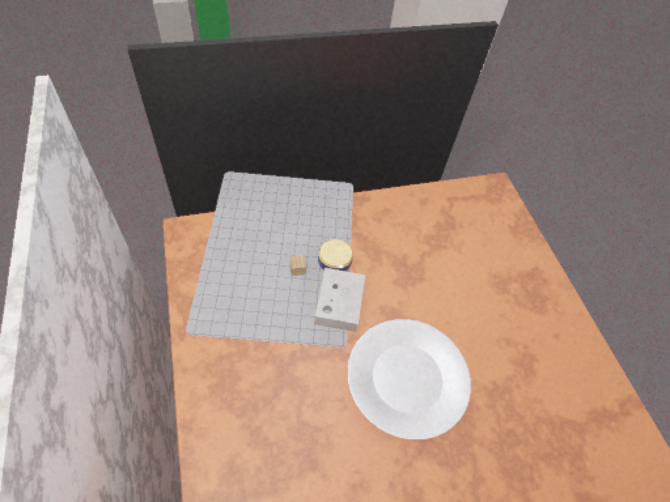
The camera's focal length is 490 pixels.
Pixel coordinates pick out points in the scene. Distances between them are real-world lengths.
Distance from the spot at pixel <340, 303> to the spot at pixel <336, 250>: 14.8 centimetres
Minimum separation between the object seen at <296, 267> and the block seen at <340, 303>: 4.4 centimetres
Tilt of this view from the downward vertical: 35 degrees
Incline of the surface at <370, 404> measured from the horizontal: 16 degrees
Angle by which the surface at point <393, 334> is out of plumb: 74 degrees
